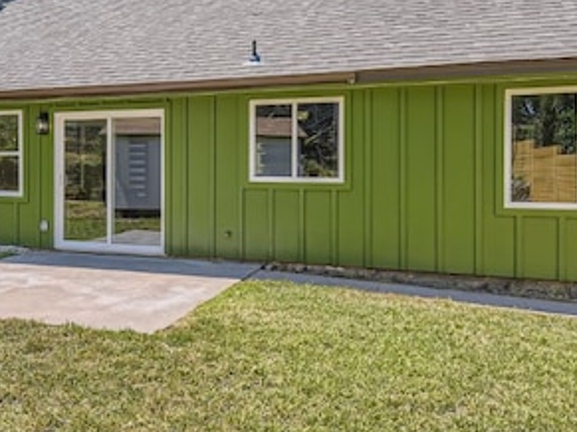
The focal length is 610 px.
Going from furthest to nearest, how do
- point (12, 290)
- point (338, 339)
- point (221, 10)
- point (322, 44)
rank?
1. point (221, 10)
2. point (322, 44)
3. point (12, 290)
4. point (338, 339)

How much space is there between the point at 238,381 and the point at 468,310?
262 centimetres

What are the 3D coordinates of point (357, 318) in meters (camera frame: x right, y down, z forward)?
(0.54, 0.81, 5.01)

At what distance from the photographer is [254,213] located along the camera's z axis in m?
7.31

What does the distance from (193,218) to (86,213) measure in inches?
63.9

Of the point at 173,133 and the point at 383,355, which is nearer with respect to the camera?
the point at 383,355

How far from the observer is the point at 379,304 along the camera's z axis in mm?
5507

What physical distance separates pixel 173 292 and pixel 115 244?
2.55 m

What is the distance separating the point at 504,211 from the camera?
21.2 ft

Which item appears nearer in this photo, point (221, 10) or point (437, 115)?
point (437, 115)

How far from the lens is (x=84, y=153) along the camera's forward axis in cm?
795

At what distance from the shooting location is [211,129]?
7385 millimetres

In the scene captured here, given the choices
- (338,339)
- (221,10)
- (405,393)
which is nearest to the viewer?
(405,393)

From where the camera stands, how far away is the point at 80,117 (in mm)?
7905

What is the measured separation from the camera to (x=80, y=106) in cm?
786

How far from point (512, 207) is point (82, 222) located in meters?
5.35

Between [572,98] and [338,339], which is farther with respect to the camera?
[572,98]

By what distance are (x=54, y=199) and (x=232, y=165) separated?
2697 millimetres

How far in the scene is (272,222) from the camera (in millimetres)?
7252

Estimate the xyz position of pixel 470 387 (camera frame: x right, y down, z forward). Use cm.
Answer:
(102, 97, 365)

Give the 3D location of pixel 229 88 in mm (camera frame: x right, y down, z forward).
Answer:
(-720, -1523, 7050)

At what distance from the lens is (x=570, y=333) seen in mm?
4829

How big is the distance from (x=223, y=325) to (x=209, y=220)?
3.03 m
